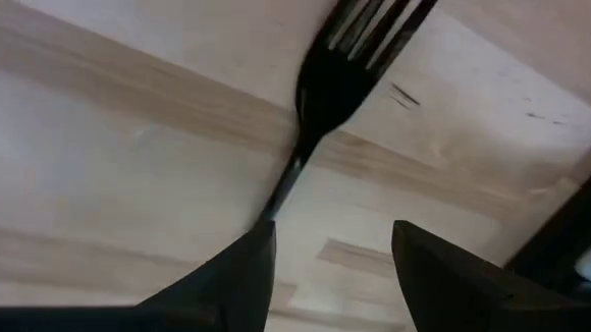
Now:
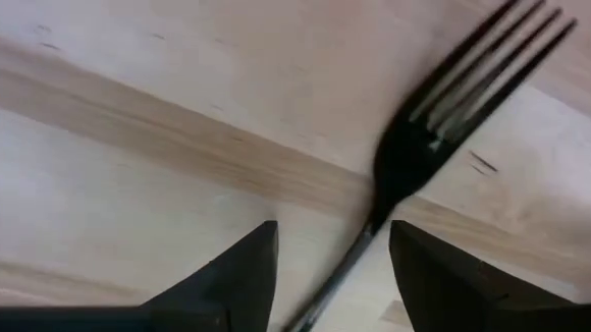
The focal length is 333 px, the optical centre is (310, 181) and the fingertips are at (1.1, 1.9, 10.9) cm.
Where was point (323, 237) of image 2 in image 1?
[250, 172]
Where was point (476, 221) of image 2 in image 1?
[402, 157]
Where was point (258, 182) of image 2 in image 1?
[180, 117]
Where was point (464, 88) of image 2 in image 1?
[379, 10]
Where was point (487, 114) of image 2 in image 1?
[405, 43]
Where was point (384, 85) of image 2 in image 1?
[302, 8]
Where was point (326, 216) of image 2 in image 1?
[252, 150]
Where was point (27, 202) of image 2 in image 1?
out of view
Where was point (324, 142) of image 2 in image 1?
[246, 73]
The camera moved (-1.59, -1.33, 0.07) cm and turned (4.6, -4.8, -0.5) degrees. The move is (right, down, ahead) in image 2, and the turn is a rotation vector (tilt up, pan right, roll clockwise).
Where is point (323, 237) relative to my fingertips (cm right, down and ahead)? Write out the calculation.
In image 1: (250, 172)
Lens distortion: small
Corrected for the turn = (250, 172) rotated by (-4.6, 4.8, 0.5) degrees = (278, 198)
Shift in x = 278 - 323 = -45 px
Pixels from centre = 278 - 310 = -32 px
Depth = (focal length * move right - pixels from centre * move ahead) / shift = (333 * (-1.59) - (-32) * 0.07) / (-45) = (-529.47 - (-2.24)) / (-45) = -527.23 / (-45) = 11.7 cm
Right of the camera = (x - centre x) * depth / focal length = (323 - 310) * 11.7 / 333 = 0.5 cm
Down from the camera = (y - centre y) * depth / focal length = (237 - 181) * 11.7 / 333 = 2.0 cm
Offset = (right, down, depth) - fingertips = (0.5, 2.0, 11.7) - (1.1, 1.9, 10.9) = (-0.6, 0.1, 0.8) cm
Would the fingertips close on that exact spot? maybe
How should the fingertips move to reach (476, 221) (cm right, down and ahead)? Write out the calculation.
In image 1: (402, 157)
Lens distortion: small
Corrected for the turn = (402, 157) rotated by (-4.6, 4.8, 0.5) degrees = (433, 184)
Shift in x = 433 - 476 = -43 px
Pixels from centre = 433 - 310 = 123 px
Depth = (focal length * move right - pixels from centre * move ahead) / shift = (333 * (-1.59) - 123 * 0.07) / (-43) = (-529.47 - 8.61) / (-43) = -538.08 / (-43) = 12.5 cm
Right of the camera = (x - centre x) * depth / focal length = (476 - 310) * 12.5 / 333 = 6.2 cm
Down from the camera = (y - centre y) * depth / focal length = (221 - 181) * 12.5 / 333 = 1.5 cm
Offset = (right, down, depth) - fingertips = (6.2, 1.5, 12.5) - (1.1, 1.9, 10.9) = (5.1, -0.4, 1.6) cm
Would the fingertips close on that exact spot? no
